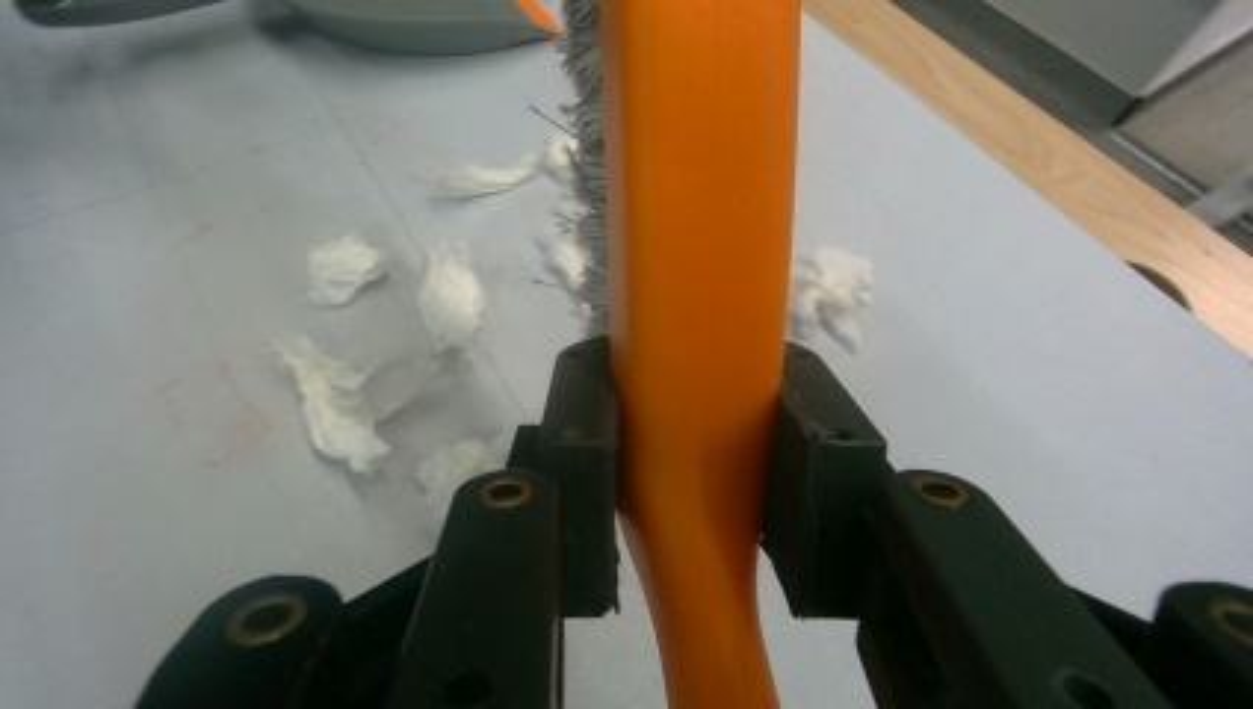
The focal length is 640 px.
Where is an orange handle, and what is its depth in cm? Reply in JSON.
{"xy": [701, 54], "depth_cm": 7.3}
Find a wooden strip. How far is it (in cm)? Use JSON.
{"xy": [1136, 223], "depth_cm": 37.3}
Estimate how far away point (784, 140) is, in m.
0.077
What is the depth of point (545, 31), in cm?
37.6
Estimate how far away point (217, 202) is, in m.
0.299
